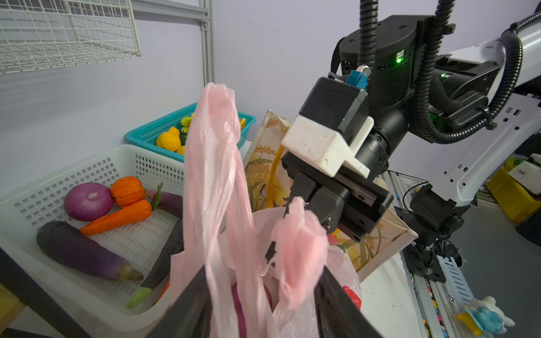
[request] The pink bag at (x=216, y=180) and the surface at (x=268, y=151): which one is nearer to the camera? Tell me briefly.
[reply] The pink bag at (x=216, y=180) is closest.
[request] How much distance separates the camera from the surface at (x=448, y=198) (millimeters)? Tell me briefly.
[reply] The depth is 387 millimeters.
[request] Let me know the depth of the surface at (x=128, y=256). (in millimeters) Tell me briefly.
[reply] The depth is 362 millimeters.
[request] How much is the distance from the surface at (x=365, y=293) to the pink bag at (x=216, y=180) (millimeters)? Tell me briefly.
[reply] Roughly 419 millimeters in a straight line.
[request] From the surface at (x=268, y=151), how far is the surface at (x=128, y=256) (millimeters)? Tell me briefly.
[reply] Around 332 millimeters, point to point.
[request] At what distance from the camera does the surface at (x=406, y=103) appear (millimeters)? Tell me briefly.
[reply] I'd estimate 196 millimeters.
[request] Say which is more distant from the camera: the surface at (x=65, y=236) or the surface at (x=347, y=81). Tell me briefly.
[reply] the surface at (x=65, y=236)
